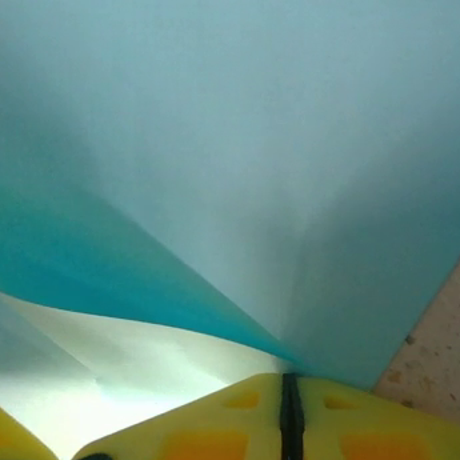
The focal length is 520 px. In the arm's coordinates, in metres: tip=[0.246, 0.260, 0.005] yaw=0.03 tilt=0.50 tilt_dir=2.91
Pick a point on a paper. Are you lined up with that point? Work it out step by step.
Paper: pixel (296, 80)
Spot straight below the gripper: (292, 399)
Gap right in the picture ≈ 0.002 m
Gap up in the picture ≈ 0.056 m
Picture right, in the arm's axes = (cos(yaw), sin(yaw)) = (cos(0.03), sin(0.03)) = (1.000, 0.030)
Picture up, in the arm's axes = (-sin(yaw), cos(yaw)) = (-0.030, 1.000)
Move = gap right * picture right + gap up * picture up = 0.002 * (1.000, 0.030) + 0.056 * (-0.030, 1.000) = (0.000, 0.056) m
Target = tip + move = (0.246, 0.260) + (0.000, 0.056) = (0.246, 0.316) m
Distance to move = sqrt(0.000^2 + 0.056^2) = 0.056 m
Lined up (within 0.02 m)? 0.056 >= 0.02, so no
